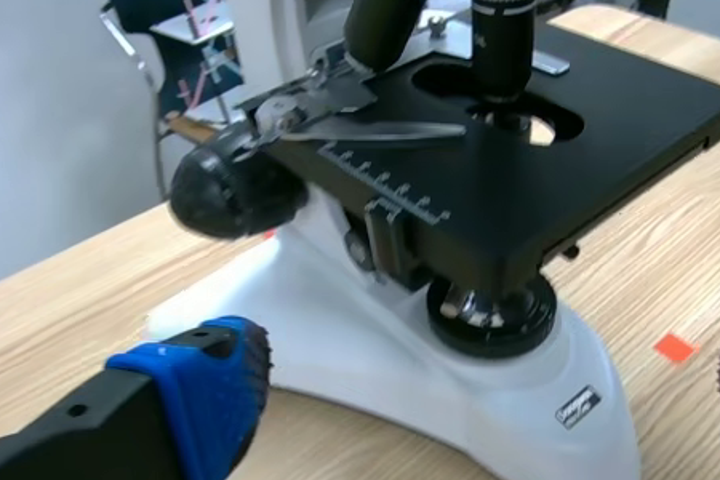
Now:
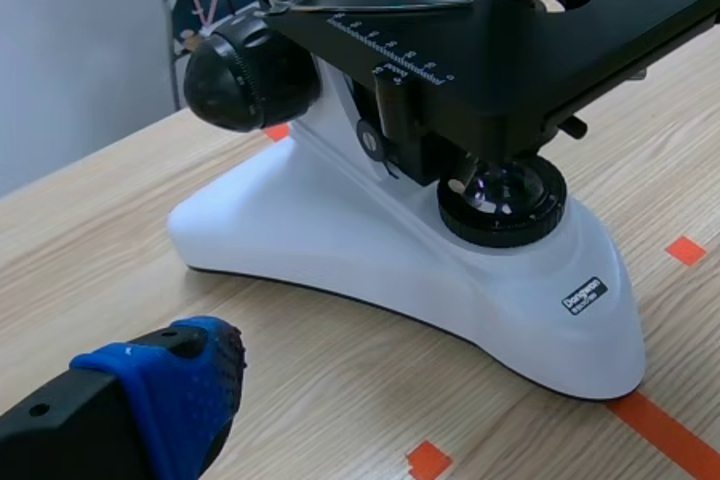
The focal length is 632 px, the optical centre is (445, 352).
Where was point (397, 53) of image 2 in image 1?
[390, 187]
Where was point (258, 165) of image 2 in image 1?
[243, 267]
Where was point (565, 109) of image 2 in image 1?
[561, 244]
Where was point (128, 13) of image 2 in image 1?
[115, 95]
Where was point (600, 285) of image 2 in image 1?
[594, 395]
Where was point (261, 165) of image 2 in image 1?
[246, 268]
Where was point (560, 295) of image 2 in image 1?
[553, 407]
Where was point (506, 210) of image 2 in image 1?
[496, 321]
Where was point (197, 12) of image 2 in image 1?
[183, 95]
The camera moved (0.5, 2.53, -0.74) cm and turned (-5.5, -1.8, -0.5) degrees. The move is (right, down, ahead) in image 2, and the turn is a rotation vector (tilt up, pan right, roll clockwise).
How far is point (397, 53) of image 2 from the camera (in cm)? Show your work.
Same point in image 1: (390, 187)
Lens distortion: small
Corrected for the turn = (390, 187) rotated by (5.5, 1.8, 0.5) degrees = (410, 120)
Shift in y = 120 - 53 = 67 px
Pixels from centre = 120 - 352 = -232 px
Depth = (focal length · move down - pixels from centre · move ahead) / shift = (632 · 2.53 - (-232) · (-0.74)) / 67 = (1598.96 - 171.68) / 67 = 1427.28 / 67 = 21.3 cm
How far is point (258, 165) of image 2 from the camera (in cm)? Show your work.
Same point in image 1: (243, 267)
Lens distortion: small
Corrected for the turn = (243, 267) rotated by (5.5, 1.8, 0.5) degrees = (262, 204)
Shift in y = 204 - 165 = 39 px
Pixels from centre = 204 - 352 = -148 px
Depth = (focal length · move down - pixels from centre · move ahead) / shift = (632 · 2.53 - (-148) · (-0.74)) / 39 = (1598.96 - 109.52) / 39 = 1489.44 / 39 = 38.2 cm
